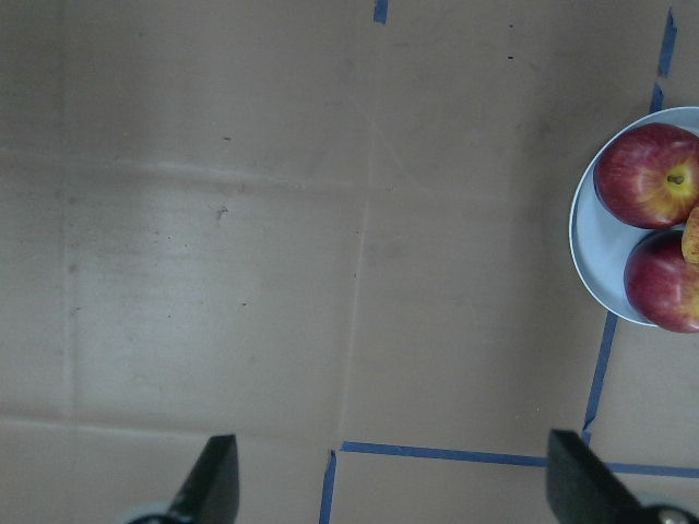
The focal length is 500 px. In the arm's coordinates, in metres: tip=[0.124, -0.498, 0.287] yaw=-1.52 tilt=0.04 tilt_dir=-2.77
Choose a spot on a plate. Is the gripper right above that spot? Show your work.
Plate: at (603, 240)
Where the gripper would land: (362, 285)
Gap right in the picture: about 0.207 m
Gap up in the picture: about 0.037 m
Picture right, in the arm's axes = (cos(yaw), sin(yaw)) = (cos(-1.52), sin(-1.52)) = (0.051, -0.999)
Picture up, in the arm's axes = (-sin(yaw), cos(yaw)) = (0.999, 0.051)
Move = gap right * picture right + gap up * picture up = 0.207 * (0.051, -0.999) + 0.037 * (0.999, 0.051) = (0.048, -0.205) m
Goal = tip + move = (0.124, -0.498) + (0.048, -0.205) = (0.172, -0.703) m
Distance to move = sqrt(0.048^2 + (-0.205)^2) = 0.211 m
Lined up (within 0.02 m)? 0.211 >= 0.02, so no
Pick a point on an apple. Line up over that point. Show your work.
Apple: at (647, 171)
Where the gripper would land: (362, 285)
Gap right in the picture: about 0.199 m
Gap up in the picture: about 0.092 m
Picture right, in the arm's axes = (cos(yaw), sin(yaw)) = (cos(-1.52), sin(-1.52)) = (0.051, -0.999)
Picture up, in the arm's axes = (-sin(yaw), cos(yaw)) = (0.999, 0.051)
Move = gap right * picture right + gap up * picture up = 0.199 * (0.051, -0.999) + 0.092 * (0.999, 0.051) = (0.102, -0.194) m
Goal = tip + move = (0.124, -0.498) + (0.102, -0.194) = (0.226, -0.692) m
Distance to move = sqrt(0.102^2 + (-0.194)^2) = 0.219 m
Lined up already (within 0.02 m)? 0.219 >= 0.02, so no
